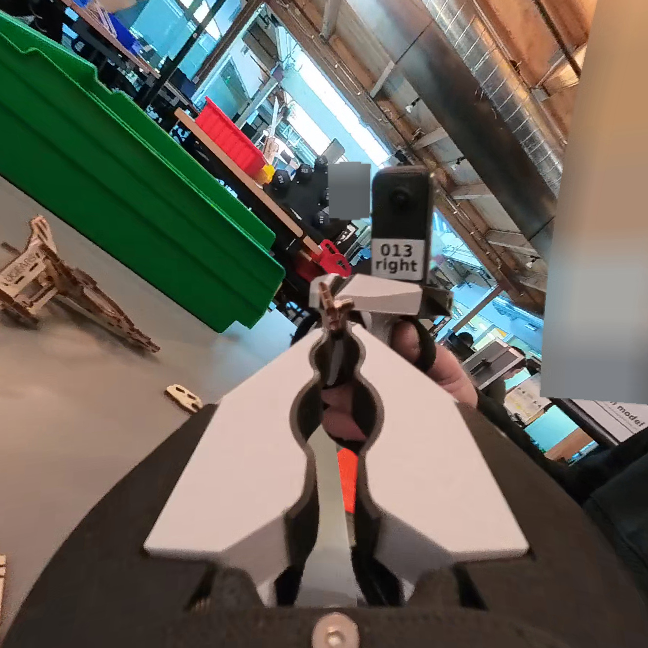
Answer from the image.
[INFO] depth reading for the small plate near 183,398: 285 mm.
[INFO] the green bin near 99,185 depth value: 364 mm.
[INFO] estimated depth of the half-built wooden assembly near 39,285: 246 mm.
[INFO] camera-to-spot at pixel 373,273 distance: 314 mm.
